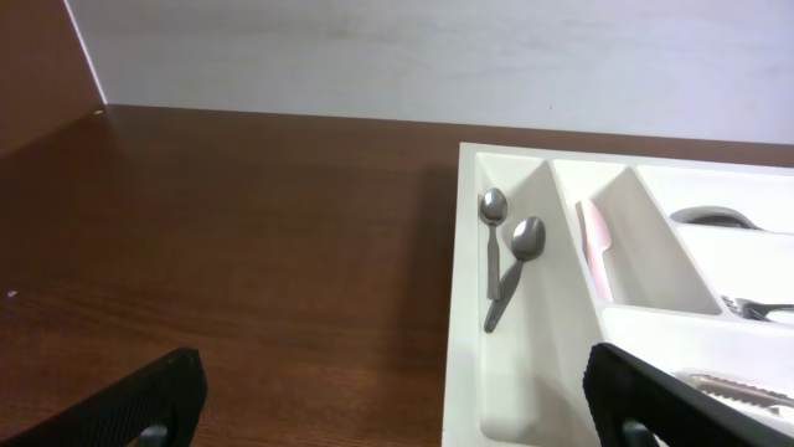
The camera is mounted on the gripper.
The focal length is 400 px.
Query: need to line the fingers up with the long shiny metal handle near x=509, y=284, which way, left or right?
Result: Right
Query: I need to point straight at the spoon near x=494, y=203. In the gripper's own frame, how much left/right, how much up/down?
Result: Right by 97 mm and down by 87 mm
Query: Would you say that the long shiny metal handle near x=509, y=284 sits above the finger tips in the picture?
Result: Yes
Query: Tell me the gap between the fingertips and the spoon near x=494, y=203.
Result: 331 mm
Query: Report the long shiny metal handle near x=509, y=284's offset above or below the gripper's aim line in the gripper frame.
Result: Down by 122 mm
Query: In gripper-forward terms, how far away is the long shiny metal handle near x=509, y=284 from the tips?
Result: 210 mm
